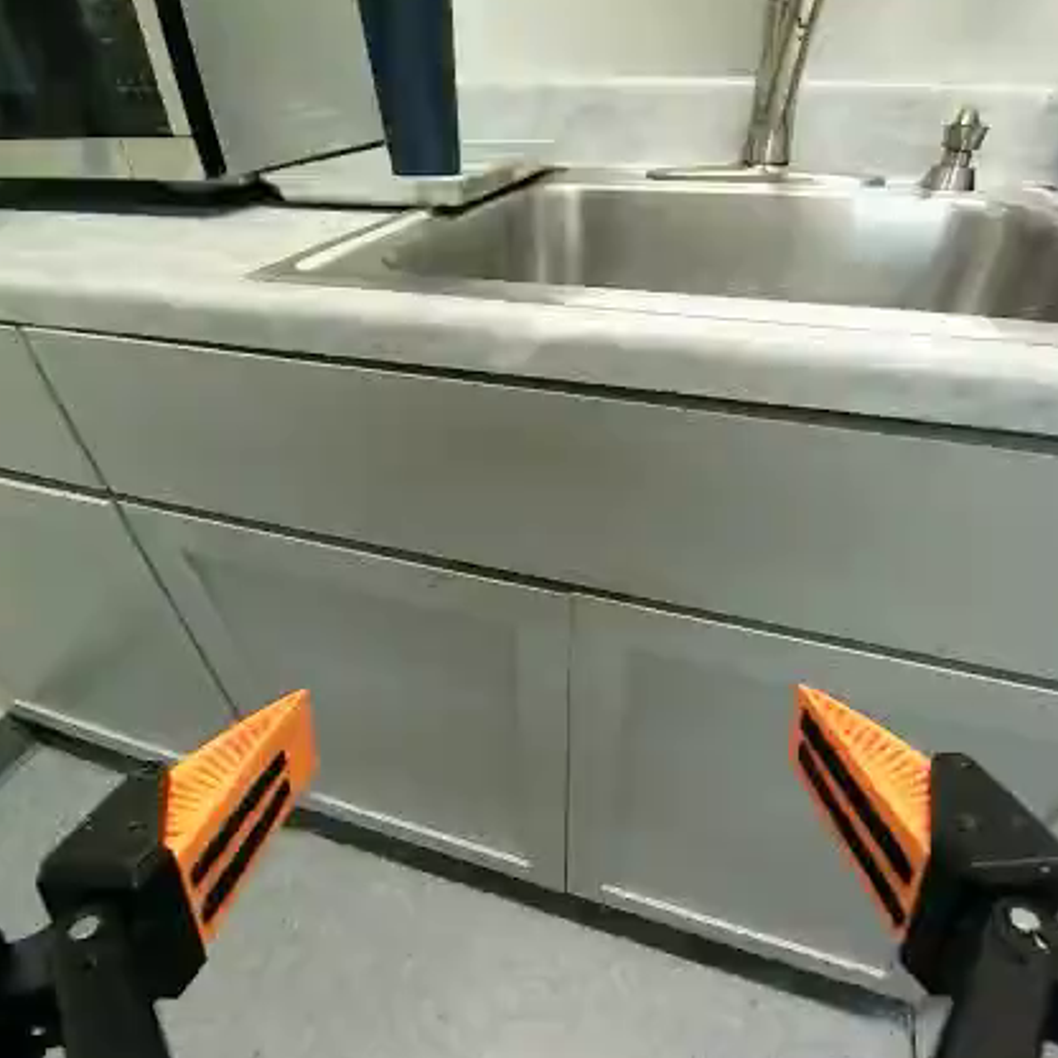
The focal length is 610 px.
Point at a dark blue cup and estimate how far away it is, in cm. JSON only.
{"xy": [408, 24], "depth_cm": 53.7}
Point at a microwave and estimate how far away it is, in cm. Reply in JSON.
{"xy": [120, 57], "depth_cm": 51.3}
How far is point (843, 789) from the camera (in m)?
0.150
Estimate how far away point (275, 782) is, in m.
0.159
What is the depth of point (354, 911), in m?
0.894
